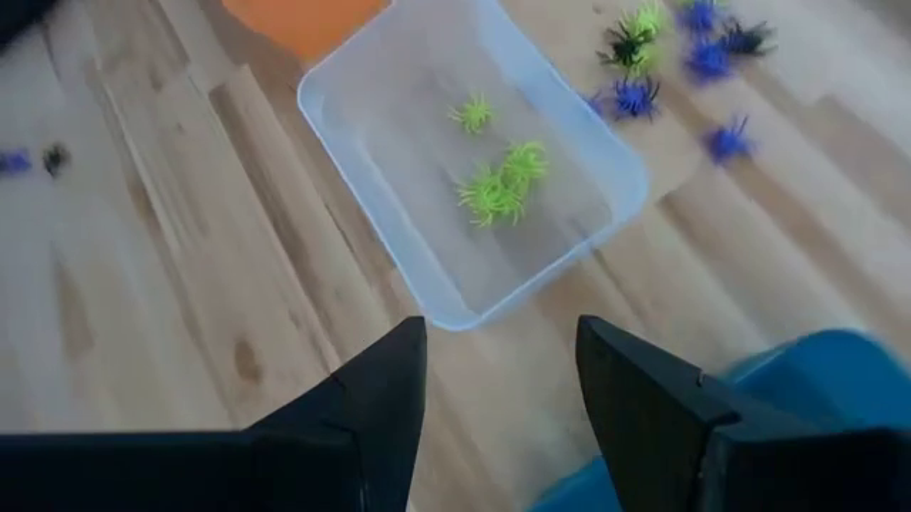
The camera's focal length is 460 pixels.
What's the z-distance of the tiny lime green decoration located at [494, 194] from the camera (millimetres)? Digits only.
Answer:
300
